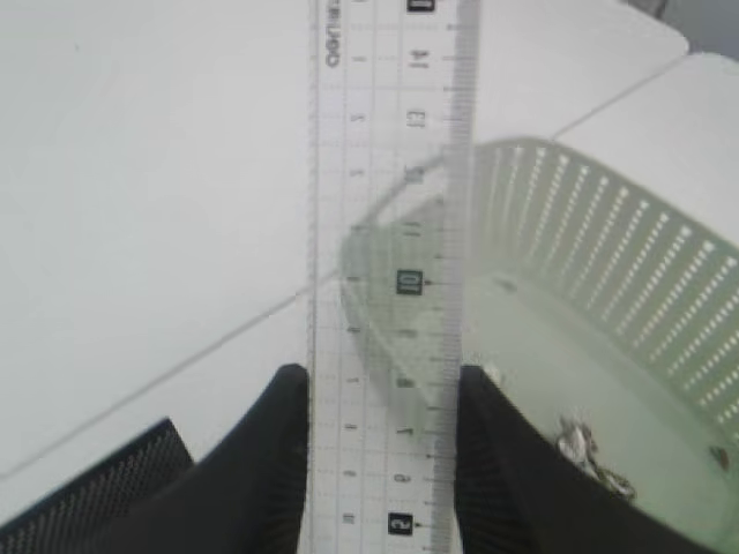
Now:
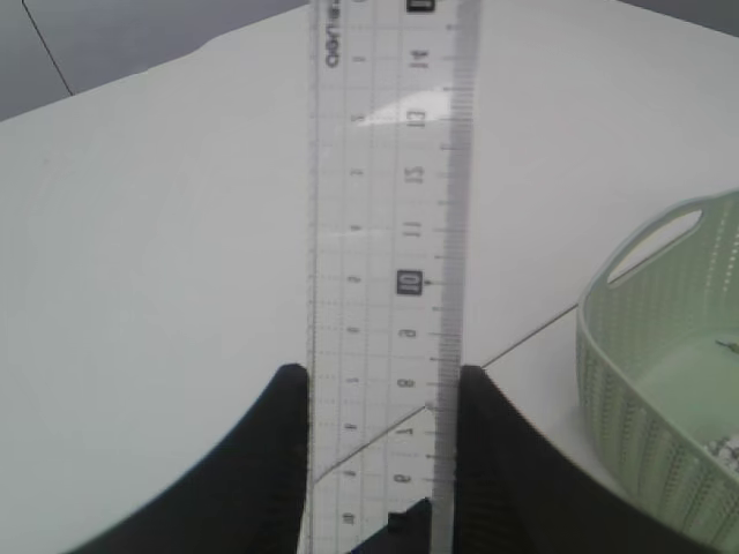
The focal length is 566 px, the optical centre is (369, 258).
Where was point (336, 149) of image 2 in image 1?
moved
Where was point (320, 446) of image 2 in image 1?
moved
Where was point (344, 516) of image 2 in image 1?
moved
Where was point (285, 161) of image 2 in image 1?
[112, 77]
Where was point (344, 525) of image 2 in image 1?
moved
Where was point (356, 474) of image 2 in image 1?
moved
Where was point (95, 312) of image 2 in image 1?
out of view
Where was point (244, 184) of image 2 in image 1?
[61, 100]
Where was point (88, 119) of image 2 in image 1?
out of view
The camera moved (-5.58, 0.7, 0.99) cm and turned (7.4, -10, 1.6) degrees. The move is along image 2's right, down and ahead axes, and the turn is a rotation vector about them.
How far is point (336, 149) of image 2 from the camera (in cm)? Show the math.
Same point in image 1: it moved, so can't triangulate
Estimated depth ≈ 11.0 cm
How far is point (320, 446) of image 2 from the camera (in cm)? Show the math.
Same point in image 1: it moved, so can't triangulate
Estimated depth ≈ 12.3 cm
